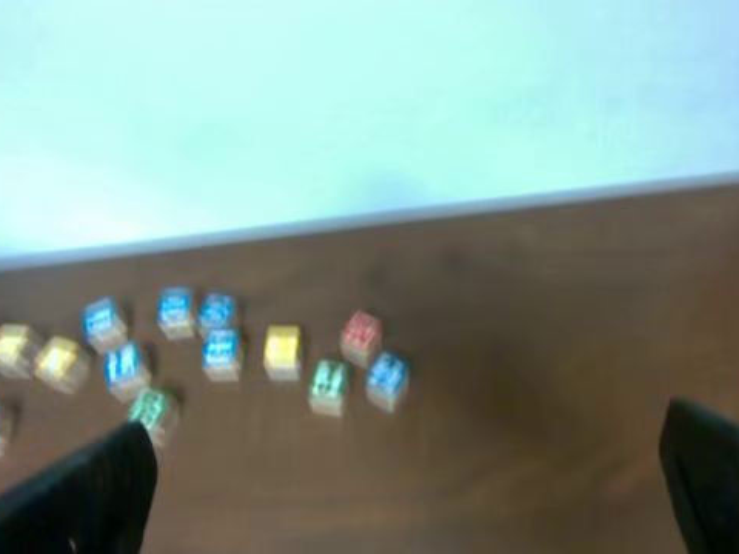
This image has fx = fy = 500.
In terms of distance to the camera, which is greater: the spot at pixel <56, 447> or the spot at pixel <10, 519>? Answer in JSON.
=> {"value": "spot at pixel <56, 447>"}
How far is the spot at pixel <419, 225> away from the spot at pixel <10, 519> in meters? Answer in JSON.
=> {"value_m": 0.579}
Work out how far the spot at pixel <419, 225> is from the camera's viewpoint. Measure in meters. Answer in JSON.
=> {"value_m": 0.627}
Distance, the spot at pixel <728, 347> to the spot at pixel <56, 447> in meters? Answer in JSON.
=> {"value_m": 0.668}
From the camera, how far is the spot at pixel <648, 151> in meters? Answer in JSON.
=> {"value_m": 0.602}
What's the range from the camera to the spot at pixel <46, 102> in meters? Answer in JSON.
=> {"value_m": 0.475}
What distance separates the spot at pixel <713, 311> from the camera in meters? Answer in JSON.
=> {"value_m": 0.523}
